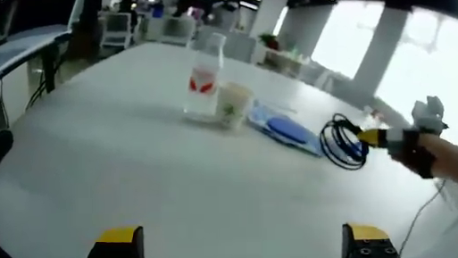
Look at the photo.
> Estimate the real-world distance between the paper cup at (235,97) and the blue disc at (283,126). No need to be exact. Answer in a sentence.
Between the paper cup at (235,97) and the blue disc at (283,126), the distance is 0.16 m.
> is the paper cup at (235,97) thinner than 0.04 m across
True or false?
false
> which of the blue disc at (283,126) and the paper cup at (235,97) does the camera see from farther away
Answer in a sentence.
For the blue disc at (283,126) versus the paper cup at (235,97), the deeper object is the blue disc.
